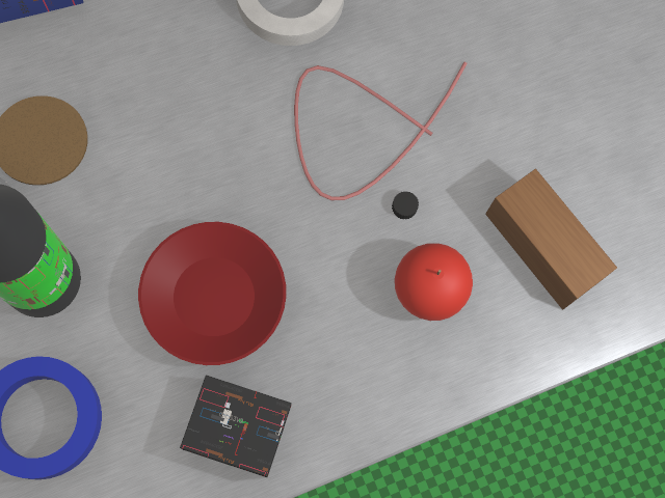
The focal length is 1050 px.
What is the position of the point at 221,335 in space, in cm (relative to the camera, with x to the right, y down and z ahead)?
(-10.8, 8.4, 102.2)

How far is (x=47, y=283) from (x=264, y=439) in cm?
24.3

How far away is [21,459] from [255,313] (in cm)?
25.4

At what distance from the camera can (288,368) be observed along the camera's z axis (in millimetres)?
1020

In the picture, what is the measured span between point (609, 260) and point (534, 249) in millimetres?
72

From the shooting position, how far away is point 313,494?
181.7 cm

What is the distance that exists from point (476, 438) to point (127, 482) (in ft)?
3.215

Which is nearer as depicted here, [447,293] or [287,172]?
[447,293]

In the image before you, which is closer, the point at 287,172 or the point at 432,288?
the point at 432,288

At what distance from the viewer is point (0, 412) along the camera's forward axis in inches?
39.11

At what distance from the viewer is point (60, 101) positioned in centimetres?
107.8

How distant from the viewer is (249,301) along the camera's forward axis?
1.031m

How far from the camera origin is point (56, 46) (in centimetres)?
109.7

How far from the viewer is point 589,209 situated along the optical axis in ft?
3.519

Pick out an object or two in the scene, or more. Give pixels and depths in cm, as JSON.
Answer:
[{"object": "box", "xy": [236, 425], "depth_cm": 97.4}, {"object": "block", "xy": [550, 239], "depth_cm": 100.4}, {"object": "coaster", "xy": [40, 140], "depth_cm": 106.6}]

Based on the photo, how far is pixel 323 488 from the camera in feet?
5.972

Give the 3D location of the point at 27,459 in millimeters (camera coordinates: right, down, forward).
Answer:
(-280, 193, 966)
